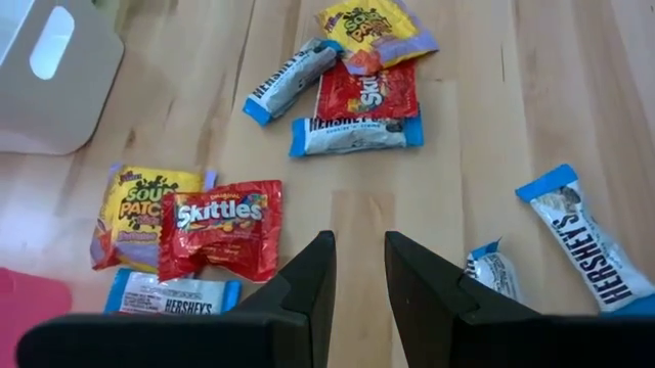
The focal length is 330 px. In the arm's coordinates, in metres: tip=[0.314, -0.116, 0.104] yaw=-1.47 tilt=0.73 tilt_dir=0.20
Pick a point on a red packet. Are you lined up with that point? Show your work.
Red packet: at (376, 96)
Going straight down, the gripper lands at: (363, 281)
Offset right in the picture ~ 0.015 m
Offset up in the picture ~ 0.124 m
Picture right, in the arm's axes = (cos(yaw), sin(yaw)) = (cos(-1.47), sin(-1.47)) = (0.101, -0.995)
Picture up, in the arm's axes = (-sin(yaw), cos(yaw)) = (0.995, 0.101)
Move = offset right * picture right + offset up * picture up = 0.015 * (0.101, -0.995) + 0.124 * (0.995, 0.101) = (0.125, -0.002) m
Goal = tip + move = (0.314, -0.116) + (0.125, -0.002) = (0.439, -0.118) m
Length of the move = sqrt(0.125**2 + (-0.002)**2) = 0.125 m
Lined up (within 0.02 m)? 0.125 >= 0.02, so no
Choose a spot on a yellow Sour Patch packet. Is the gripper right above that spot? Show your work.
Yellow Sour Patch packet: at (128, 228)
Going straight down, the gripper lands at: (363, 281)
Offset right in the picture ~ -0.155 m
Offset up in the picture ~ 0.035 m
Picture right, in the arm's axes = (cos(yaw), sin(yaw)) = (cos(-1.47), sin(-1.47)) = (0.101, -0.995)
Picture up, in the arm's axes = (-sin(yaw), cos(yaw)) = (0.995, 0.101)
Move = offset right * picture right + offset up * picture up = -0.155 * (0.101, -0.995) + 0.035 * (0.995, 0.101) = (0.019, 0.158) m
Goal = tip + move = (0.314, -0.116) + (0.019, 0.158) = (0.333, 0.042) m
Length of the move = sqrt(0.019**2 + 0.158**2) = 0.159 m
Lined up (within 0.02 m)? 0.159 >= 0.02, so no
